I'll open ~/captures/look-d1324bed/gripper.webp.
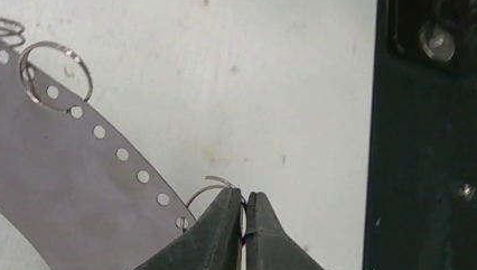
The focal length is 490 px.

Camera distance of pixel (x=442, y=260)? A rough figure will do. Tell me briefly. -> Roughly 29 cm.
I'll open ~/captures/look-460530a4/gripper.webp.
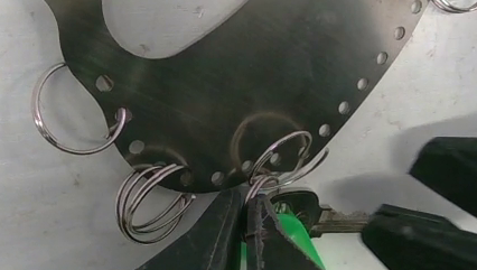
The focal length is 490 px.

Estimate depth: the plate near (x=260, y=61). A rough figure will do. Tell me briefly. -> Looks like 14 cm.
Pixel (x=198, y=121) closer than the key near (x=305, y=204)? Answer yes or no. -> yes
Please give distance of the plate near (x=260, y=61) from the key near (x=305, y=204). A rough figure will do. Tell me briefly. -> Approximately 5 cm.
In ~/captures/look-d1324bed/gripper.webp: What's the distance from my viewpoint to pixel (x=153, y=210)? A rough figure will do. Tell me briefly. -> About 16 cm from the camera.
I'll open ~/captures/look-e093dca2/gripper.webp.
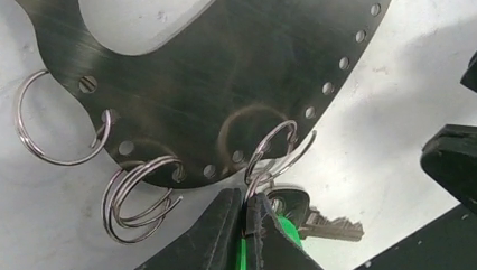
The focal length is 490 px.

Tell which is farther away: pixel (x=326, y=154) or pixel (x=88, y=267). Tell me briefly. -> That's pixel (x=326, y=154).
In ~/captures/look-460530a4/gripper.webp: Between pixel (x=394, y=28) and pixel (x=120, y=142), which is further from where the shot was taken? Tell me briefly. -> Looks like pixel (x=394, y=28).
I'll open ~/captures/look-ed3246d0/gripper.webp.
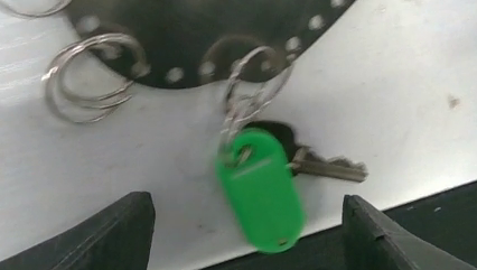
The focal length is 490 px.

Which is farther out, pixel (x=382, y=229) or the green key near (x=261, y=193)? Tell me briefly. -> the green key near (x=261, y=193)
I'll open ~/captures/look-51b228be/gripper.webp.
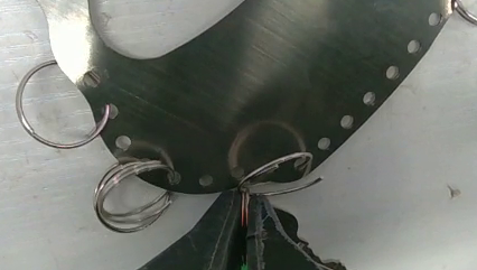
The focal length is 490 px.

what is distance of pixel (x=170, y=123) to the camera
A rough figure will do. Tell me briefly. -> It's about 14 cm away.
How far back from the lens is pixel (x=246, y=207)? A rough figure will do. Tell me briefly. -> Looks like 14 cm.
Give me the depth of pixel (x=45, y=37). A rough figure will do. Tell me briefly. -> Approximately 13 cm.
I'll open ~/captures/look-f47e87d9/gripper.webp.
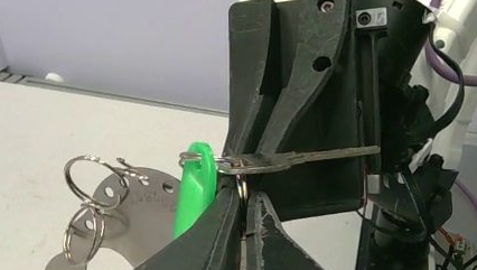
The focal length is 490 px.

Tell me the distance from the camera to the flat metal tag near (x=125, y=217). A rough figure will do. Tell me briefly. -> The flat metal tag near (x=125, y=217) sits about 17 cm away.
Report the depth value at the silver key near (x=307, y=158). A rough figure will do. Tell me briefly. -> Maybe 18 cm.
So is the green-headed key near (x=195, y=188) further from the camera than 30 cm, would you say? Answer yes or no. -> no
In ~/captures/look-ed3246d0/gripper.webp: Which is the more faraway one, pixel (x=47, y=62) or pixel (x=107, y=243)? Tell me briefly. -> I think pixel (x=47, y=62).
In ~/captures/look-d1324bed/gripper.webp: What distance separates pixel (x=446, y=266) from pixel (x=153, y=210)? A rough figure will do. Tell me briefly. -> Somewhere around 21 cm.
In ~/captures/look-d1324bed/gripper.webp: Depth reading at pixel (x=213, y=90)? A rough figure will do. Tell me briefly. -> That's 27 cm.
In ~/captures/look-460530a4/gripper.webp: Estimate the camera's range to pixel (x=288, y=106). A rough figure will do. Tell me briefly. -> About 15 cm.
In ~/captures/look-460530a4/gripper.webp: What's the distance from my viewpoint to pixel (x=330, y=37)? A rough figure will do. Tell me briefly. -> Pixel (x=330, y=37) sits about 14 cm away.
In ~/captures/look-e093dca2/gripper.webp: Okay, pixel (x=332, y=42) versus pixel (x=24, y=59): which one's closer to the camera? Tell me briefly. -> It's pixel (x=24, y=59).
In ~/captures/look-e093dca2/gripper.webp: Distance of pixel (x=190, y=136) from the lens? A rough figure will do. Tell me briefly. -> 14 cm.
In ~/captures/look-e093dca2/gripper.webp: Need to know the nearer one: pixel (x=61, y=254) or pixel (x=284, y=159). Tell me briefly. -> Going with pixel (x=61, y=254).
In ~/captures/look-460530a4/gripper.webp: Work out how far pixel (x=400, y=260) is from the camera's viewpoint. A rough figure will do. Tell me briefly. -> Roughly 13 cm from the viewpoint.
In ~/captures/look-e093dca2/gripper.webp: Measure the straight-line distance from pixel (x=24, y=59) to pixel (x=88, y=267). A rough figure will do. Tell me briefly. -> 6 cm
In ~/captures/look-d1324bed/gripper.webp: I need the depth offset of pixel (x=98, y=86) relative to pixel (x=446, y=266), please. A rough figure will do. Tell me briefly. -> -5 cm.
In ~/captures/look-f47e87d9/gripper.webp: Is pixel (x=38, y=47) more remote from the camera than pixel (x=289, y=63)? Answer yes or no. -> yes
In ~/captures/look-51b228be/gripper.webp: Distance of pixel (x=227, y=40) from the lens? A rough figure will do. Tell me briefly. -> Around 13 cm.
